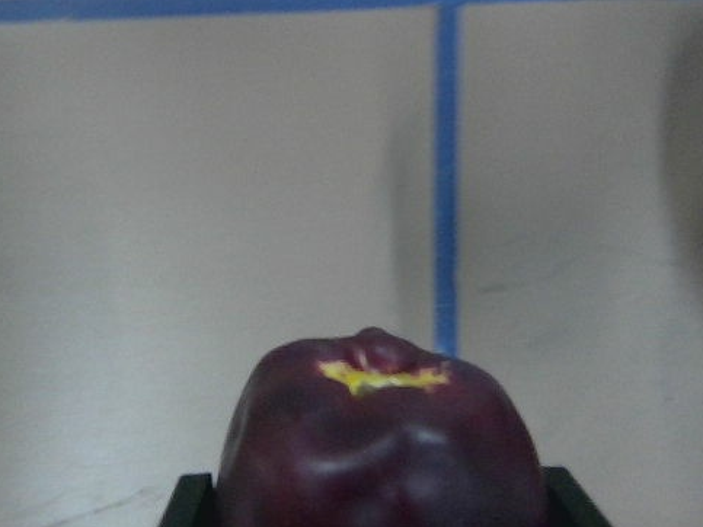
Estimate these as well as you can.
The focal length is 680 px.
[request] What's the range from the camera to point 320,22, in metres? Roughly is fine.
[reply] Estimated at 0.27 m.
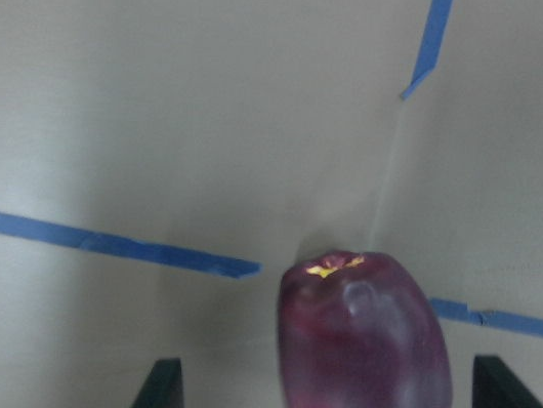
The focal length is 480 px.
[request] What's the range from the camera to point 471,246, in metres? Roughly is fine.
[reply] Estimated at 0.25 m.
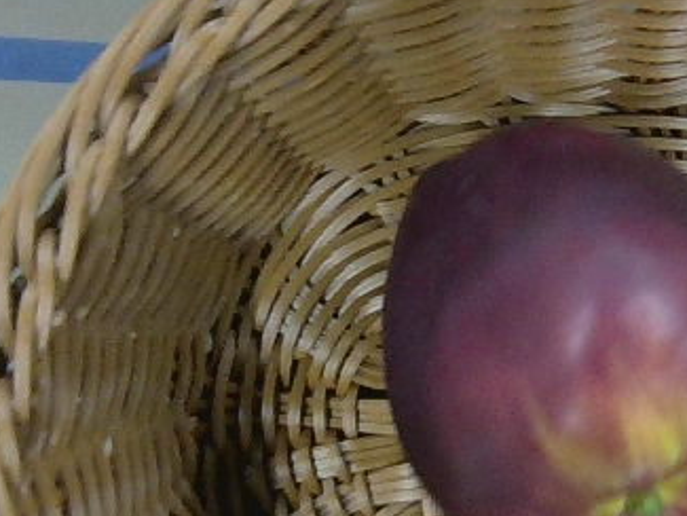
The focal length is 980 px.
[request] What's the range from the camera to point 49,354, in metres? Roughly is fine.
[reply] Estimated at 0.19 m.
